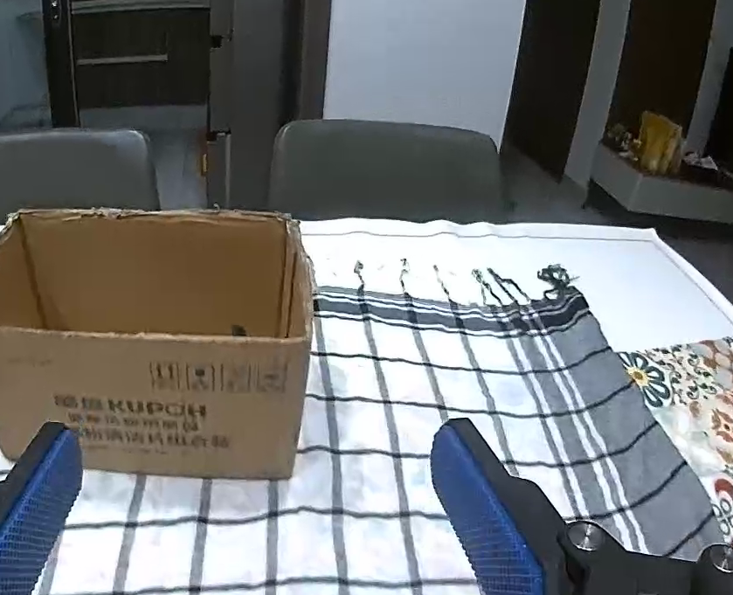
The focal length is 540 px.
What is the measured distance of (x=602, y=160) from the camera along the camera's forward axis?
103.03 inches

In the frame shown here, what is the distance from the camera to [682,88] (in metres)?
2.526

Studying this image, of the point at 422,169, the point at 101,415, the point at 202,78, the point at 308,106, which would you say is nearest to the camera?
the point at 101,415

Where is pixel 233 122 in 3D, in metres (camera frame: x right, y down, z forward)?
(-0.419, -0.571, 1.653)

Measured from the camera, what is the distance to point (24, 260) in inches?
15.02

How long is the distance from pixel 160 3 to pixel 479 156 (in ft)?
9.066

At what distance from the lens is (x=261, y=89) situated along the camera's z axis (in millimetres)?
1605

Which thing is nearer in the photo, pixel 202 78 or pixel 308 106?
pixel 308 106

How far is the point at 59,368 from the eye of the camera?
286mm

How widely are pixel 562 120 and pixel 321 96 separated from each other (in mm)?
2067

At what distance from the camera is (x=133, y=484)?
35.9 centimetres

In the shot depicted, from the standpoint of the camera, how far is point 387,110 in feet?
4.940

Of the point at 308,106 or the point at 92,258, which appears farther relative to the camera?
the point at 308,106

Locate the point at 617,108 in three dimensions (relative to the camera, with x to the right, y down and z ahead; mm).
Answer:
(1380, -965, 2535)

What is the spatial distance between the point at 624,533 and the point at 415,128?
2.058 ft

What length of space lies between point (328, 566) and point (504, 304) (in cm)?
39.0

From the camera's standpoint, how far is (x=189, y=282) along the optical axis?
0.433m

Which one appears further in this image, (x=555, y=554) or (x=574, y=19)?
(x=574, y=19)

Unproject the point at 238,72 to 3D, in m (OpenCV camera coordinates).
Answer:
(-0.381, -0.710, 1.554)

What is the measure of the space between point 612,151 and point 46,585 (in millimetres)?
2867

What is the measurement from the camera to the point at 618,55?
2.398m

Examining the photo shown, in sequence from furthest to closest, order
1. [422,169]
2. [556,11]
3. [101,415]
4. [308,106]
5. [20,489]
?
1. [556,11]
2. [308,106]
3. [422,169]
4. [101,415]
5. [20,489]

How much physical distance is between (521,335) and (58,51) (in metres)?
1.409
